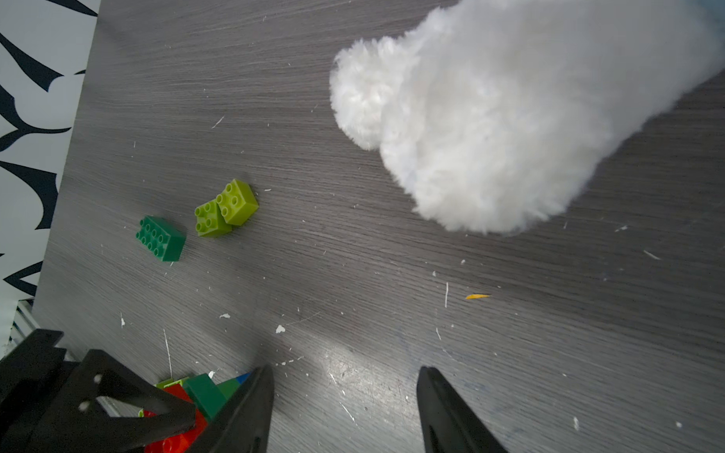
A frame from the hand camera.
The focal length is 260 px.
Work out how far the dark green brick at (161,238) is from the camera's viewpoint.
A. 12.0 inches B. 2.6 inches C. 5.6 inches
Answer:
A
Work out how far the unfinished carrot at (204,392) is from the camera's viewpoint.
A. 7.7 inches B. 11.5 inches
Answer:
A
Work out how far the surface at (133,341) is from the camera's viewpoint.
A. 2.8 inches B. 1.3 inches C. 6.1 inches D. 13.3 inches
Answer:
D
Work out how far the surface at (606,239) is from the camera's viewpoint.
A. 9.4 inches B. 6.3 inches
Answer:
B
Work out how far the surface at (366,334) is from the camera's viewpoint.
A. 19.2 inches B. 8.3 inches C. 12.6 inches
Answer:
B
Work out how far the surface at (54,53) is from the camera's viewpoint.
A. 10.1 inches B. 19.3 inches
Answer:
B
